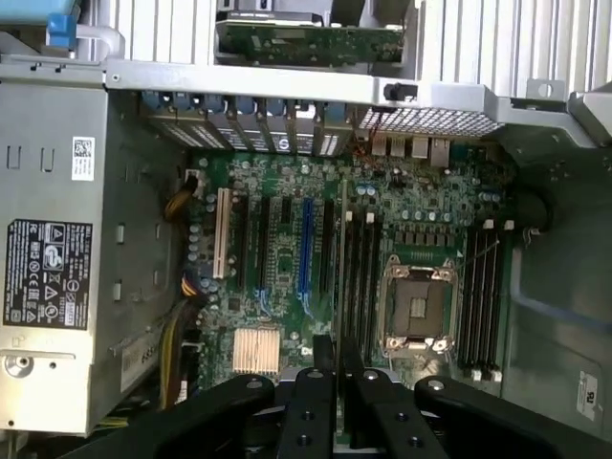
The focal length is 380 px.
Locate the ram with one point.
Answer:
(341, 277)

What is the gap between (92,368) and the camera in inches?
8.97

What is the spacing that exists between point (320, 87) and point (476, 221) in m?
0.23

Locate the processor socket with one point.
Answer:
(418, 311)

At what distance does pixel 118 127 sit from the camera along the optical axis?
234mm

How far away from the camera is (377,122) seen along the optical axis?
0.913 feet

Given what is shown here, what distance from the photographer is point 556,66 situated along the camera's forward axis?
38.9 cm

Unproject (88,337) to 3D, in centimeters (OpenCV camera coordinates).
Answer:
(-13.1, 6.2, 22.6)

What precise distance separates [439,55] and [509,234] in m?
0.20

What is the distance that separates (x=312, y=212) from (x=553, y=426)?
0.30m

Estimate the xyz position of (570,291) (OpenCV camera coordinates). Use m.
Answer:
(0.214, 0.046, 0.300)

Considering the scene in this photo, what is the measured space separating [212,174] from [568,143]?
0.29 meters

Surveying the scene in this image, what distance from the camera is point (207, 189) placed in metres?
0.37

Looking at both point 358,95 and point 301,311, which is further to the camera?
point 301,311

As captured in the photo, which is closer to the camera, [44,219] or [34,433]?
[44,219]

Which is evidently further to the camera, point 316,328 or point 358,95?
point 316,328

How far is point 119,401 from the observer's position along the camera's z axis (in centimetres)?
26.8

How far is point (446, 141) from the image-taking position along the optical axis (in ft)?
1.11

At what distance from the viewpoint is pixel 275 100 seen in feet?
0.77
